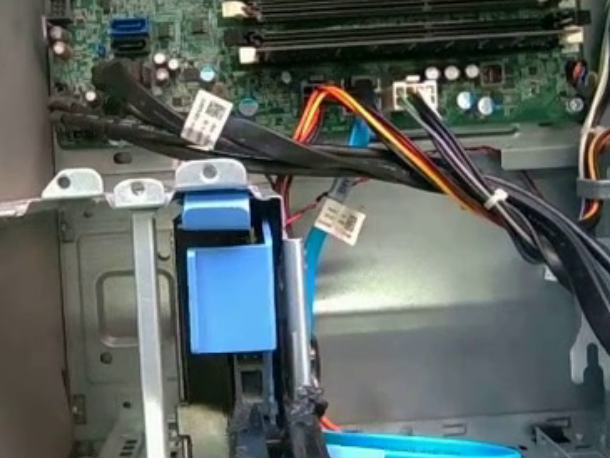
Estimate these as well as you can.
The photo places the point at (345, 365) at a depth of thirty-three centimetres.
The distance from the point at (238, 340) to the point at (345, 365) is eighteen centimetres.
The distance separating the point at (411, 157) and the point at (599, 94) is roughly eleven centimetres.
The scene depth at the point at (418, 64) is thirty centimetres.
In this photo, of the point at (599, 94) and the point at (96, 82), the more distant one is the point at (599, 94).
Of the point at (411, 157) and the point at (238, 340), the camera is closer to the point at (238, 340).
The point at (9, 320) has a depth from the camera of twenty-three centimetres.
